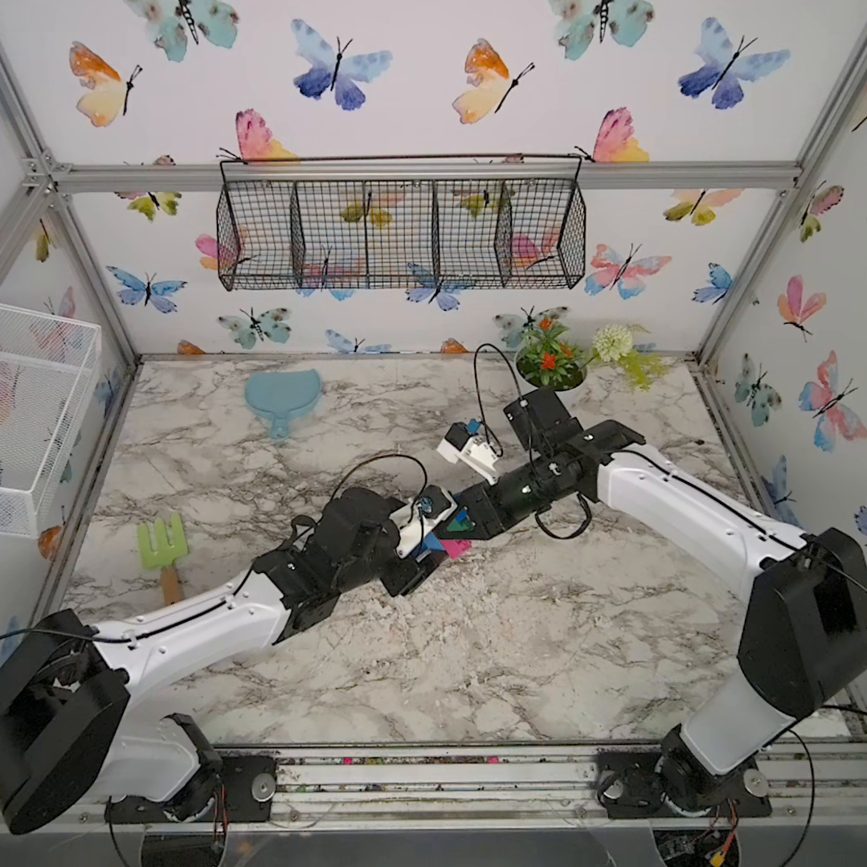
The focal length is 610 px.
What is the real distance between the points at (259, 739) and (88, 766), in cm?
40.5
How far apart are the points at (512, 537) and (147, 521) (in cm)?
59.8
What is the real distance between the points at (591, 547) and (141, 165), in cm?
94.2
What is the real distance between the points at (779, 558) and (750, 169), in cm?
73.1
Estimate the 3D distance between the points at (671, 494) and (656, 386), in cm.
70.6
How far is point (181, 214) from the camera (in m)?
1.020
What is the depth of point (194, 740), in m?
0.656
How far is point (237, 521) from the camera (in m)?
0.998
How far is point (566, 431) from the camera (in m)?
0.694
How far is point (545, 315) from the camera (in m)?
1.204
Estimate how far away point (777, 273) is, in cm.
105.8
